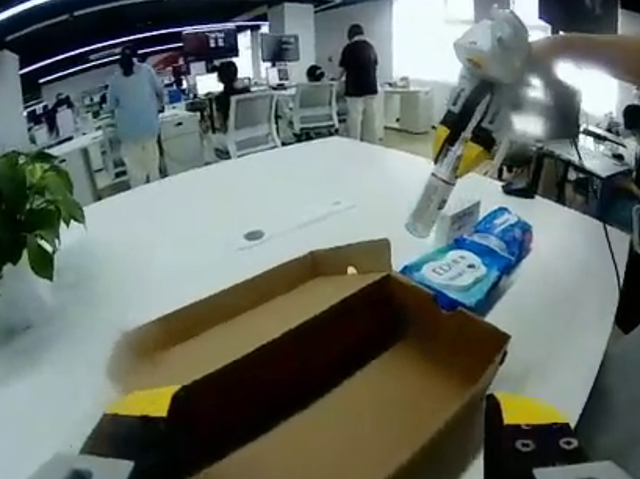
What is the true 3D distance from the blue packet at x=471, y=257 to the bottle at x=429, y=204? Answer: 142 mm.
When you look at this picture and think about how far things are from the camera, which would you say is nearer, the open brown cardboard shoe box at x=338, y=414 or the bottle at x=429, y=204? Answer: The open brown cardboard shoe box.
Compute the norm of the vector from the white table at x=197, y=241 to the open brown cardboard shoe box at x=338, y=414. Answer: 449 mm.
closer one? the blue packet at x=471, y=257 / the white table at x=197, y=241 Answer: The blue packet.
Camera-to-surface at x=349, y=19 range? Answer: 4995 mm.
